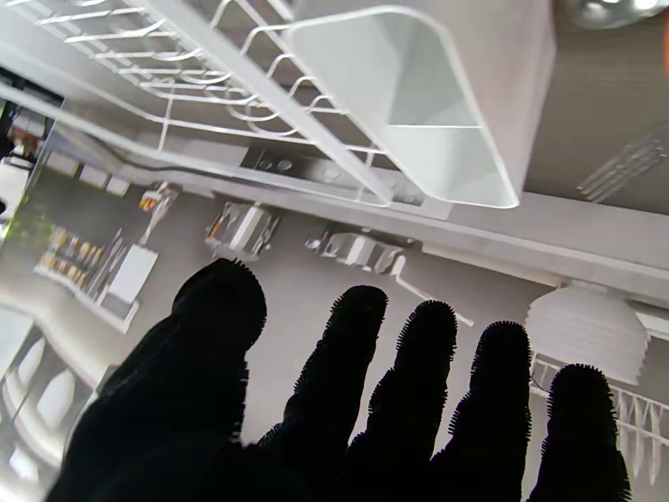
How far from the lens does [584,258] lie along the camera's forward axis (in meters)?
0.384

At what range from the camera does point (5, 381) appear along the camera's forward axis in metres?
0.843

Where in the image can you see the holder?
(428,90)

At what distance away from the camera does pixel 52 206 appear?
91.6 cm

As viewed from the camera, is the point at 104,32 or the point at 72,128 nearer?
the point at 104,32

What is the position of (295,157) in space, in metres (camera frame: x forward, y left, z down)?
(0.652, 0.063, -0.155)

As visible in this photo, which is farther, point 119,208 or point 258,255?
point 119,208

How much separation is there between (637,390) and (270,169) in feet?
1.911

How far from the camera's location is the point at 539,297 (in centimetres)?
39.0

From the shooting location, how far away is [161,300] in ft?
2.151

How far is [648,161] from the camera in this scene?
0.164m

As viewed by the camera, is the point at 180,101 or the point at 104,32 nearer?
the point at 104,32

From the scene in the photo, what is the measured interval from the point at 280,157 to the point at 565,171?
1.494ft

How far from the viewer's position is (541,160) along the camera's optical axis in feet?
1.144

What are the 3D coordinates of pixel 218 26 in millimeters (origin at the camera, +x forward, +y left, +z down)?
(301, 87, -169)

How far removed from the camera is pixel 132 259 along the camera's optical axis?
2.457 ft

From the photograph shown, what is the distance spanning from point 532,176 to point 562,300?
13.4 cm

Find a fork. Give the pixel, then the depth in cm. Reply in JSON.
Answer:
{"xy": [629, 162], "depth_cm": 16.6}

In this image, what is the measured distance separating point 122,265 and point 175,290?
0.620 ft
